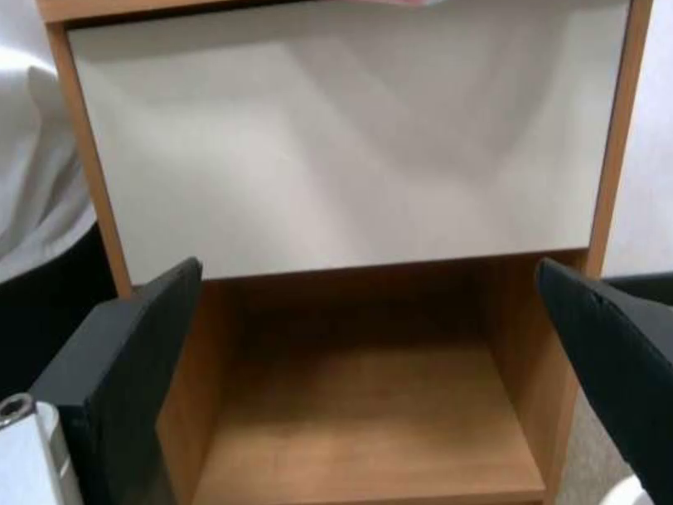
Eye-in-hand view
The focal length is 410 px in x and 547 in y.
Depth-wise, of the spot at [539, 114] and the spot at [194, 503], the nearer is the spot at [539, 114].
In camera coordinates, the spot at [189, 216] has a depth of 11.6 in.
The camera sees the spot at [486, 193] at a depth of 11.3 in.
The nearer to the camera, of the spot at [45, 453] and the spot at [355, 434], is the spot at [45, 453].
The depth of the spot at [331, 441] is 18.6 in.
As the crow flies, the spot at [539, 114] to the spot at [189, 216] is 9.7 in.
